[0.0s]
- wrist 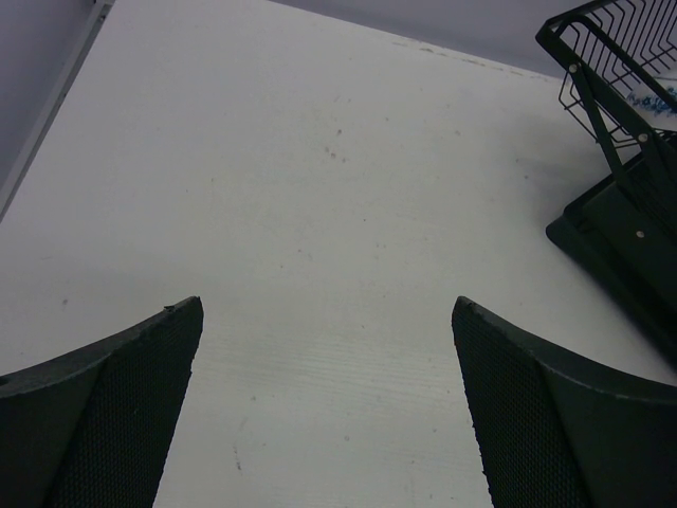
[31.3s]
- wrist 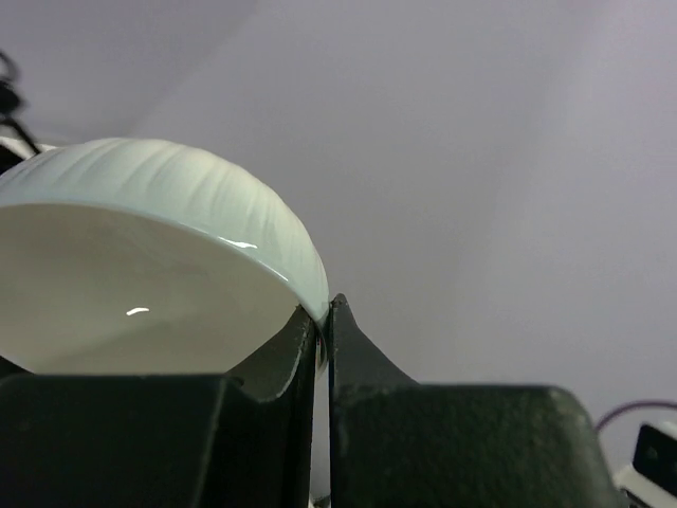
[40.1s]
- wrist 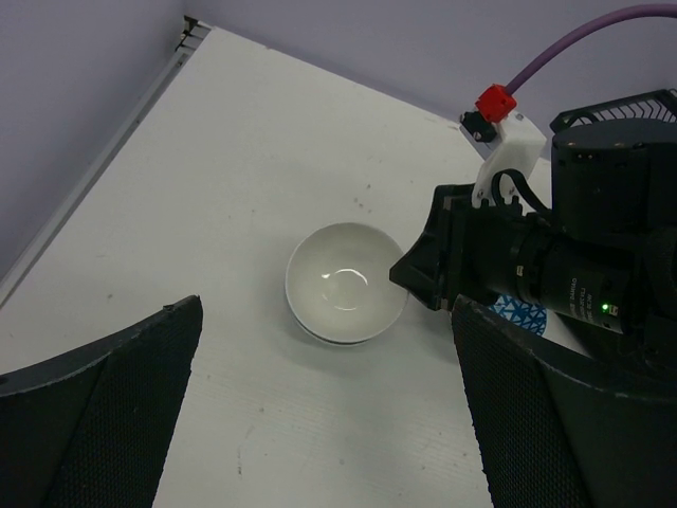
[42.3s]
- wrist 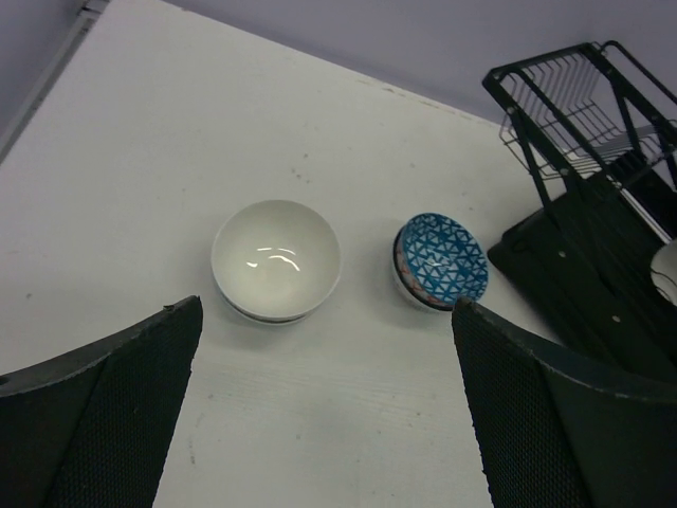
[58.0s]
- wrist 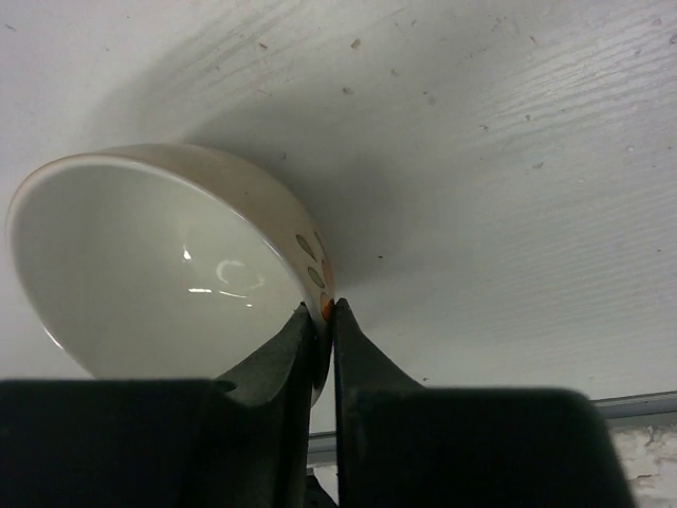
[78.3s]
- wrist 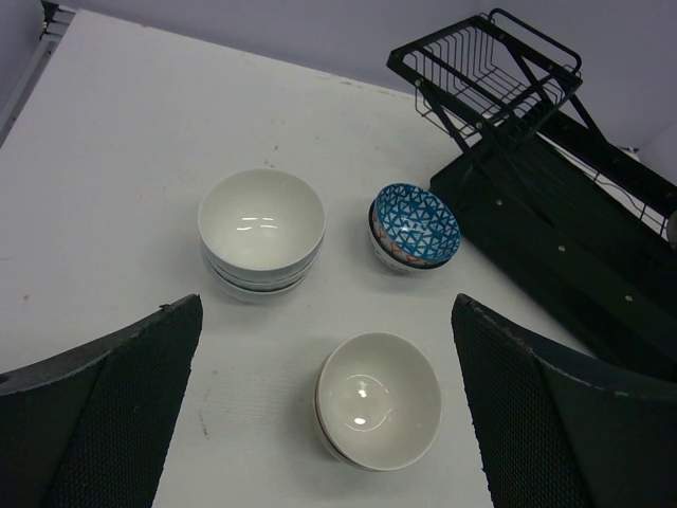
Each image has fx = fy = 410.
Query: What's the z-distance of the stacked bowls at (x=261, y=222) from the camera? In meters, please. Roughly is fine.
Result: 0.42 meters
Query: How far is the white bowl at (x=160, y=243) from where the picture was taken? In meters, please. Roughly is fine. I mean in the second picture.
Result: 0.16 meters
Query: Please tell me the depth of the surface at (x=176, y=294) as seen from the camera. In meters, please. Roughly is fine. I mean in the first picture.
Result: 0.39 meters
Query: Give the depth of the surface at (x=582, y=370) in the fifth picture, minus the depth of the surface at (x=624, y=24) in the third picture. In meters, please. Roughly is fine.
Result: -0.35 meters
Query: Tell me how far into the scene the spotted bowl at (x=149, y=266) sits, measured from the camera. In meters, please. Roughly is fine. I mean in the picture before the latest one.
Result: 0.17 meters
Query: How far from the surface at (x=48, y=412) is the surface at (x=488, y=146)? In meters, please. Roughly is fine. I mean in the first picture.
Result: 0.57 meters
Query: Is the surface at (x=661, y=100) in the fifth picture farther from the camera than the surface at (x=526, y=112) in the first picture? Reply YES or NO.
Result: NO
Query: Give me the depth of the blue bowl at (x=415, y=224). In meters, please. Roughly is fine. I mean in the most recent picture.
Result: 0.55 meters
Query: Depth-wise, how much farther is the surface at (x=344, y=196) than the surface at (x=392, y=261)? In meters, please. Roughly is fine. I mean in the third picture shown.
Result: 0.13 meters
